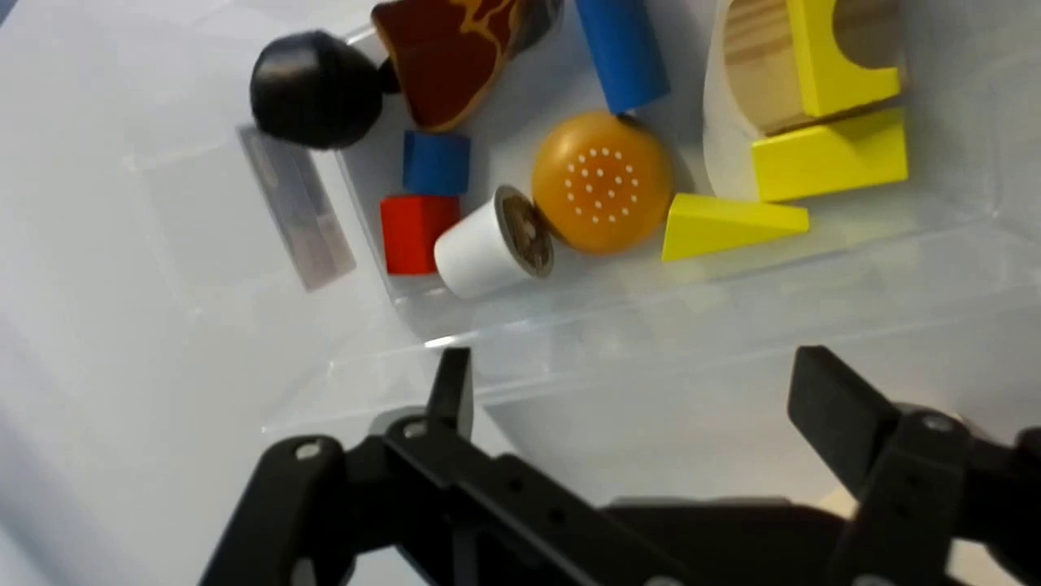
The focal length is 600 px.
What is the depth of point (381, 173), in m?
0.337
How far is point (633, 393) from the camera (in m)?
0.340
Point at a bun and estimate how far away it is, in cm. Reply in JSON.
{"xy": [603, 183], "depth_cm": 27.5}
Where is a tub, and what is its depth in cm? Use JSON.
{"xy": [633, 325], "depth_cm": 32.6}
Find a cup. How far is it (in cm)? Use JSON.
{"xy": [481, 249], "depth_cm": 28.7}
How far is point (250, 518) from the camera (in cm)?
9.1
